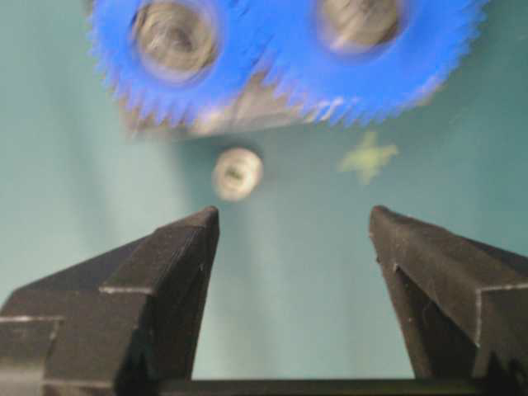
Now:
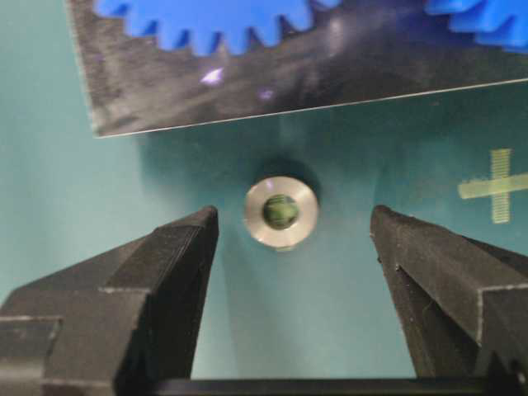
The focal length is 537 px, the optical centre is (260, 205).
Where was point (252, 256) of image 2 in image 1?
[222, 198]
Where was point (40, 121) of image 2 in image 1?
[89, 119]
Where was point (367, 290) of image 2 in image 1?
[294, 218]
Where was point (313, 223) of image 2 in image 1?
[258, 178]
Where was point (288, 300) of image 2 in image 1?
[246, 224]
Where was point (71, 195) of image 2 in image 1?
[110, 163]
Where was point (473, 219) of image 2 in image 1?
[356, 174]
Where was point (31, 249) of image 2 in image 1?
[86, 196]
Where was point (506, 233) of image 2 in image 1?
[377, 182]
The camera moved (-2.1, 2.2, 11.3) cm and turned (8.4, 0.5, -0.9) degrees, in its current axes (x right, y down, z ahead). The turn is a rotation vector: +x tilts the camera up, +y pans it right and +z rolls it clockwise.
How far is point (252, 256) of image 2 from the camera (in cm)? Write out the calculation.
Same point in image 1: (222, 198)
Lens distortion: small
Corrected for the turn = (222, 198) rotated by (-8.4, -0.5, 0.9) degrees = (216, 277)
Shift in x = 216 - 252 = -36 px
Pixels from centre = 216 - 260 = -44 px
Depth = (focal length * move right - pixels from centre * move ahead) / shift = (537 * (-2.1) - (-44) * 11.3) / (-36) = (-1127.7 - (-497.2)) / (-36) = -630.5 / (-36) = 17.5 cm
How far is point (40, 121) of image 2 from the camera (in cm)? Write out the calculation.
Same point in image 1: (89, 119)
Lens distortion: small
Corrected for the turn = (89, 119) rotated by (-8.4, -0.5, 0.9) degrees = (87, 196)
Shift in y = 196 - 121 = 75 px
Pixels from centre = 196 - 205 = -9 px
Depth = (focal length * move down - pixels from centre * move ahead) / shift = (537 * 2.2 - (-9) * 11.3) / 75 = (1181.4 - (-101.7)) / 75 = 1283.1 / 75 = 17.1 cm
